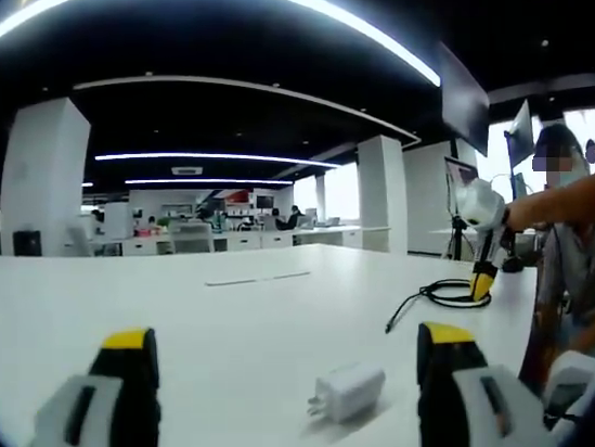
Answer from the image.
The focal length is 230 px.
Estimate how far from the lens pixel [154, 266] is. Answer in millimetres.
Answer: About 707mm.
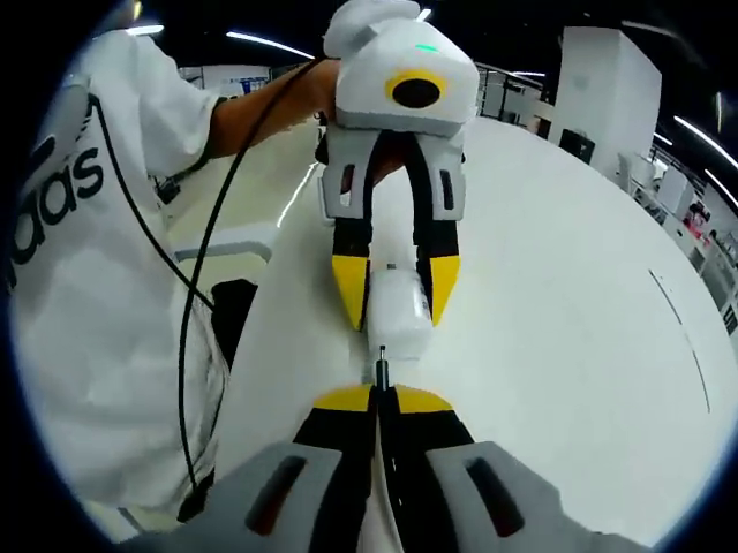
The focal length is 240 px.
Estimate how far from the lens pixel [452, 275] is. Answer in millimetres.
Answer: About 150mm.
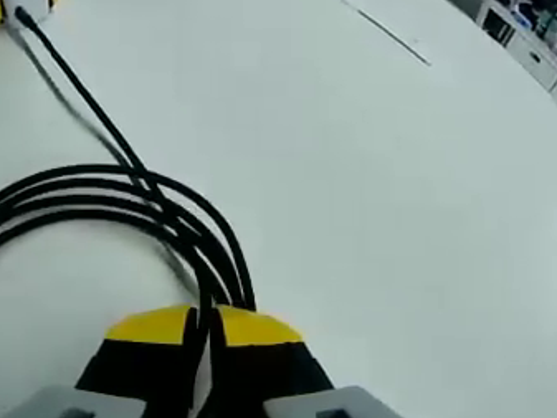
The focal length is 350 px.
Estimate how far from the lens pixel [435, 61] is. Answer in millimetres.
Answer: About 413mm.
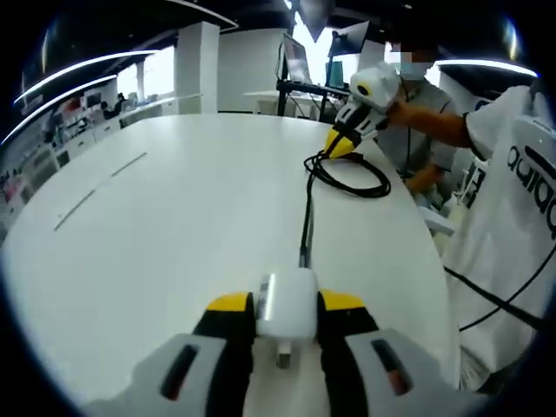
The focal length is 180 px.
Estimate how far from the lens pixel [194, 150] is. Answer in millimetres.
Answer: About 338mm.
